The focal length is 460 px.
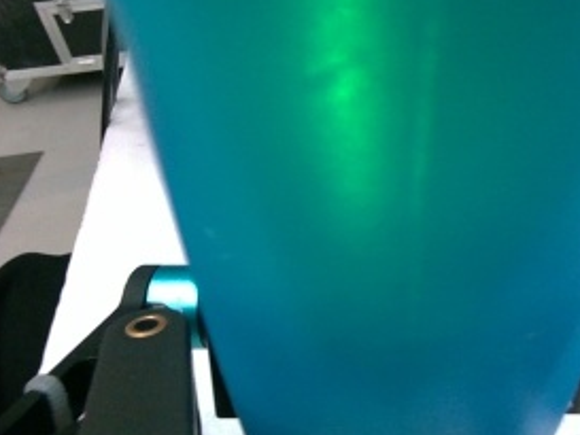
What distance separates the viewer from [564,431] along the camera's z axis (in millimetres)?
132

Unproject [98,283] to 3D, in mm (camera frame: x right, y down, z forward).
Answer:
(-81, 28, 206)

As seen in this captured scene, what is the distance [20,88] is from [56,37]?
28.7 centimetres

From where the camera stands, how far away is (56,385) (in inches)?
2.84

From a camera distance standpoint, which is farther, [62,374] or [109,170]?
[109,170]

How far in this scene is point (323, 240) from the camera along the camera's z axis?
48 millimetres

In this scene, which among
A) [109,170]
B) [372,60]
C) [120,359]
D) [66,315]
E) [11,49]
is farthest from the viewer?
[11,49]

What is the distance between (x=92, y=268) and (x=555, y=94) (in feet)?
0.687

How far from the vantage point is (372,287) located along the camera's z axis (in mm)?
50

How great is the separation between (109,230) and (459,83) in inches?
8.63

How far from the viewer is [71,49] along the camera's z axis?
1.587 meters

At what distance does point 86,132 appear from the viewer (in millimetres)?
1567

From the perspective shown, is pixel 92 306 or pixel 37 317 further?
pixel 37 317

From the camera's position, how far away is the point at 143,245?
0.722ft

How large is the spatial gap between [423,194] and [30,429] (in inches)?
2.46

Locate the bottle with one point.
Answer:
[417,204]

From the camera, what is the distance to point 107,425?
0.054 metres

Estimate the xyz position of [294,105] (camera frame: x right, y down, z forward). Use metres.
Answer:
(0.000, -0.010, 0.040)
